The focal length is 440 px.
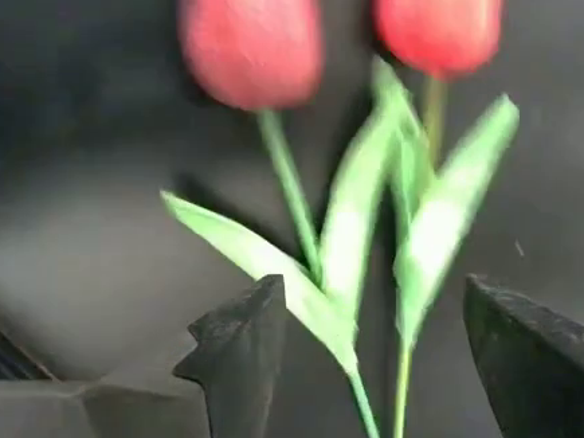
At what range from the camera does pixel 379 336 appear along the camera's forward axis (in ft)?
0.676

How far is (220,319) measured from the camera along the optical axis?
0.263 ft

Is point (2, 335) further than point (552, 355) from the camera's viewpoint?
Yes

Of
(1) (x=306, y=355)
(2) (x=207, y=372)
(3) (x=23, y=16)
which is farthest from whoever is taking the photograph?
(1) (x=306, y=355)

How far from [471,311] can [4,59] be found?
14.8 cm

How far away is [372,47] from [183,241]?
3.92 inches

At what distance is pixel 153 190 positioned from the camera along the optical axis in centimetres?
16.0

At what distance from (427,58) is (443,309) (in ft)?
0.401

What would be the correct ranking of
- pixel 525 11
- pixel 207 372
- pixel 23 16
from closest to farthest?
1. pixel 207 372
2. pixel 23 16
3. pixel 525 11

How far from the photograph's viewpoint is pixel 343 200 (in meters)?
0.168

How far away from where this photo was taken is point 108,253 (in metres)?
0.166

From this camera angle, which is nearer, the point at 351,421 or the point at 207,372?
the point at 207,372

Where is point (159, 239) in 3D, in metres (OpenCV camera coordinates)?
(-0.049, 0.008, 0.167)

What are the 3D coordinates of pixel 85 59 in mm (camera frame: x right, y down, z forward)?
(-63, -49, 140)

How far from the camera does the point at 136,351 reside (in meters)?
0.184

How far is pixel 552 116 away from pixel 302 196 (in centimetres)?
11.5

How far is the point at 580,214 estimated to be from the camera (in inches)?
7.92

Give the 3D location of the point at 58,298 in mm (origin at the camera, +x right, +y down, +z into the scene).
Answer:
(-85, 29, 169)

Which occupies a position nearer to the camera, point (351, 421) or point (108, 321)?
point (108, 321)

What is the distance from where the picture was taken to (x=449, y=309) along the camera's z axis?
20.8cm

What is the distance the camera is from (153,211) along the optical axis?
0.534ft

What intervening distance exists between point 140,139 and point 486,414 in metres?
0.240

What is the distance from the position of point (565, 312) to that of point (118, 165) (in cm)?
23.4
